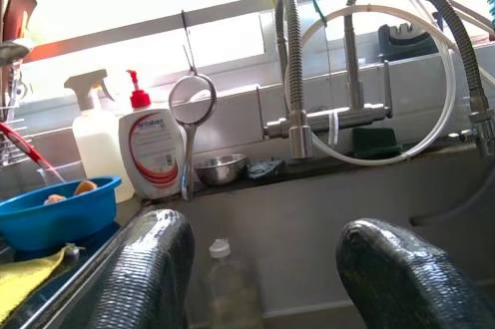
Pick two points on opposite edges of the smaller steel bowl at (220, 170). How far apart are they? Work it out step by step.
True size ≈ 7.7 cm
Endpoints: (197, 176), (246, 164)
Size in pixels = √((246 − 197)² + (176 − 164)²) = 50 px
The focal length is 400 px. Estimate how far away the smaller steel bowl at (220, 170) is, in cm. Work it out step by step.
Distance = focal length × true size / size in pixels = 400 × 7.7 / 50 = 61.6 cm
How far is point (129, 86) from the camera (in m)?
0.61
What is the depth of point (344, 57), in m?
0.61
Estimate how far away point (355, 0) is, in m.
0.55
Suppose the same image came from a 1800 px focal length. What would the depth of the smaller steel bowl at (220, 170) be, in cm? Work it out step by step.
Distance = focal length × true size / size in pixels = 1800 × 7.7 / 50 = 277.2 cm
